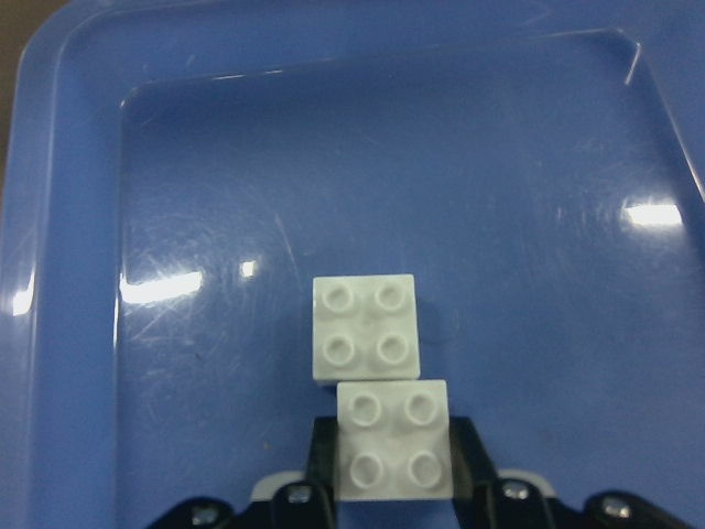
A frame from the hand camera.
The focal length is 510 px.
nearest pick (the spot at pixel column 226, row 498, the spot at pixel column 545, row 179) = spot at pixel column 226, row 498
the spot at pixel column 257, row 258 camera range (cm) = 18.4
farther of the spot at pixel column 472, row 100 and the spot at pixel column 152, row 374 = spot at pixel column 472, row 100
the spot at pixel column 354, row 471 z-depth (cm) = 13.8
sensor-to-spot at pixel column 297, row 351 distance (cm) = 17.2
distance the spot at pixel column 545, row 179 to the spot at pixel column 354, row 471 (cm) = 12.6
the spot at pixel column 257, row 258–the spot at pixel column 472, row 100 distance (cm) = 10.7
